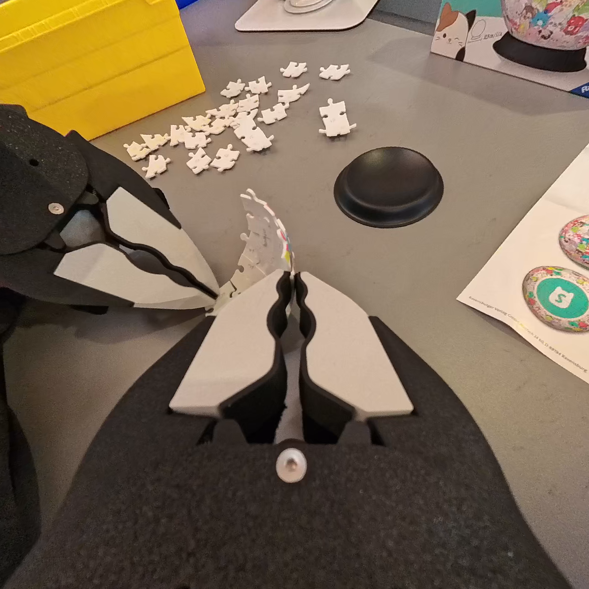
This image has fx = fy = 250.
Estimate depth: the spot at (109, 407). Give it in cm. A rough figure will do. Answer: 18
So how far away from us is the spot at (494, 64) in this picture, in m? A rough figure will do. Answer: 0.26
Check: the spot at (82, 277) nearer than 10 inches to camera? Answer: yes
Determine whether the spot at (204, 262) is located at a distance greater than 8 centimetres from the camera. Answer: yes
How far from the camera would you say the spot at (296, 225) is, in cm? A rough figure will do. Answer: 22
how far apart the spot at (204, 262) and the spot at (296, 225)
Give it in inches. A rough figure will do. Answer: 3
